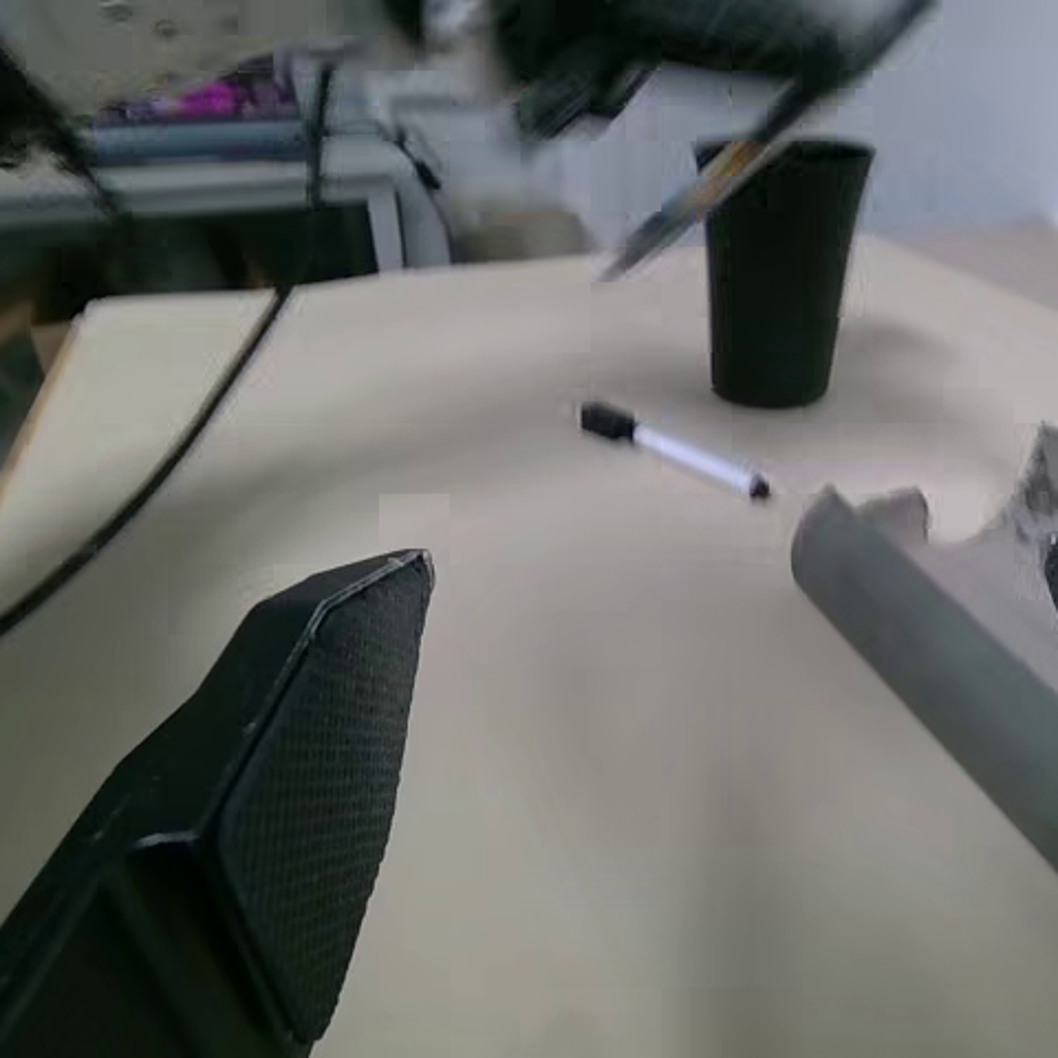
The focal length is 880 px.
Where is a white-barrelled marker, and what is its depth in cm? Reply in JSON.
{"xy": [605, 419], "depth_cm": 39.2}
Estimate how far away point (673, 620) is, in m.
0.285
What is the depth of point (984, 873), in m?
0.203
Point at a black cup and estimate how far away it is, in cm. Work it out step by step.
Pixel: (761, 292)
Endpoints: (708, 256), (844, 283)
Apparent span = √((844 - 708)² + (283 - 256)²) = 139 px
True span ≈ 6.6 cm
Distance from the camera = focal length · true span / apparent span = 880 · 6.6 / 139 = 41.8 cm
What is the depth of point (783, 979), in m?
0.179
